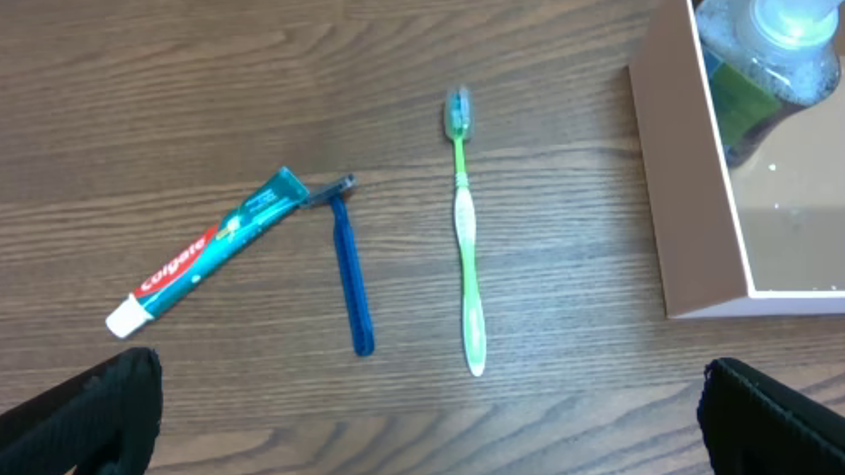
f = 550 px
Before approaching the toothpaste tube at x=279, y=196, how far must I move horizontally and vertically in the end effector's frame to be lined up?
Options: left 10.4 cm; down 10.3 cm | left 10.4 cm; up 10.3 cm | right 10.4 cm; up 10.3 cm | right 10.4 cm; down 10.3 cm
left 10.4 cm; down 10.3 cm
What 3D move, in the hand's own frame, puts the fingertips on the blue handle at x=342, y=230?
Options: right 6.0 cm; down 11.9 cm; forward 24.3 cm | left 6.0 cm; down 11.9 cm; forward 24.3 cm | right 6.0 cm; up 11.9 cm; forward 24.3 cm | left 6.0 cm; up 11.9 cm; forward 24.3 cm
left 6.0 cm; down 11.9 cm; forward 24.3 cm
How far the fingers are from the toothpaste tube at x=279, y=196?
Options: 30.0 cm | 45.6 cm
30.0 cm
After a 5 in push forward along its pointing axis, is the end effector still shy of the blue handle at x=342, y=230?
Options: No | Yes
Yes
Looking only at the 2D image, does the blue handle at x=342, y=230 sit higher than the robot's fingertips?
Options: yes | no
yes
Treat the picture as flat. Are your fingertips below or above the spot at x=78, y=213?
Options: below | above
below
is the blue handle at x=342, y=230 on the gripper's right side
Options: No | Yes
No
